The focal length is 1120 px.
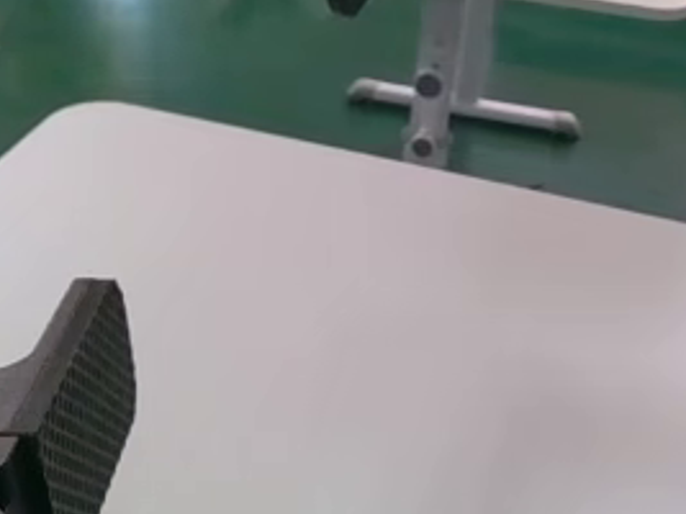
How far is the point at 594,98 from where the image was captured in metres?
2.89

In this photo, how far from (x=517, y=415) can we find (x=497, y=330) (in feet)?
0.28

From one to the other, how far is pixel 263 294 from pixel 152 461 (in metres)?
0.17

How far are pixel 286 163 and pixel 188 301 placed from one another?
0.652 ft

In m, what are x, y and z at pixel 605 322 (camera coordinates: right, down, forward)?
(0.183, 0.046, 0.772)

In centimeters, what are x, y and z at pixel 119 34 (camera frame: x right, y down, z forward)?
(-57.1, -57.4, 290.8)

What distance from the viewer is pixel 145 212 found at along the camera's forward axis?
0.86 meters

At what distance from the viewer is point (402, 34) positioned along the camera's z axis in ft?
9.93

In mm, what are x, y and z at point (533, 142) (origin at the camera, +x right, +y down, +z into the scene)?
(462, -277, 2682)

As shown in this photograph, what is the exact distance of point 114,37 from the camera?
288.8cm

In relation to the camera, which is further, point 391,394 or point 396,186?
point 396,186

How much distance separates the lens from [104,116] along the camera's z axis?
3.217 feet

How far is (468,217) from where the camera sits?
2.869 feet

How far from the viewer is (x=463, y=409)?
27.32 inches

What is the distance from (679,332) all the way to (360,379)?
9.08 inches

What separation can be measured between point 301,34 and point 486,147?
64.9 cm

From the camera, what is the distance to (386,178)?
36.11 inches

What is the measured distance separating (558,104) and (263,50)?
77.4cm

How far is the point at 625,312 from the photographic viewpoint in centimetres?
78.4
